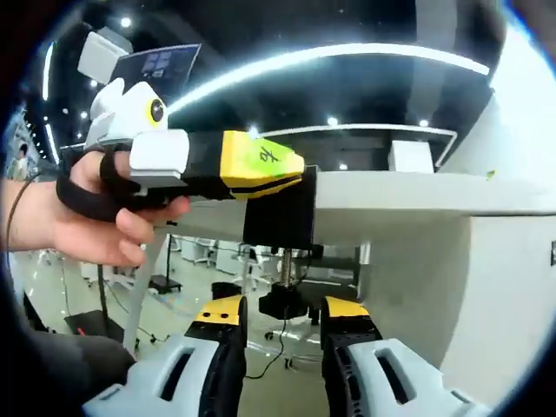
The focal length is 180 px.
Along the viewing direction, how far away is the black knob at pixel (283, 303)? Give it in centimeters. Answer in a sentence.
The distance from the camera to the black knob at pixel (283, 303) is 11.9 cm.

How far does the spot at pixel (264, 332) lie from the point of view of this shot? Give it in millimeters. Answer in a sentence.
The range from the camera to the spot at pixel (264, 332) is 1108 mm.

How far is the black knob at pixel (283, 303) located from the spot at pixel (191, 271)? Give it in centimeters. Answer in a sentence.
From the black knob at pixel (283, 303) to the spot at pixel (191, 271) it is 287.9 cm.

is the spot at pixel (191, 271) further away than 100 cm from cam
yes

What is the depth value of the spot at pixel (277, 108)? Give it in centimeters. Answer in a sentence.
The distance between the lens and the spot at pixel (277, 108) is 282.9 cm.

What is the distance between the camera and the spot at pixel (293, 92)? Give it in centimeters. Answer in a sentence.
Along the camera's viewing axis, the spot at pixel (293, 92) is 245.5 cm out.

